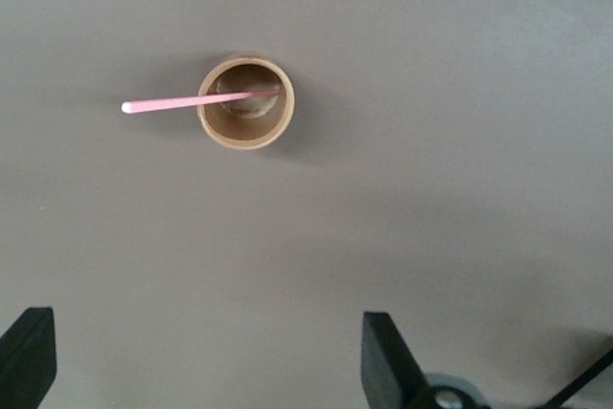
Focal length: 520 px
How far from the tips of my gripper is the chopstick at (192, 99)? Give it in inches.
=> 10.7
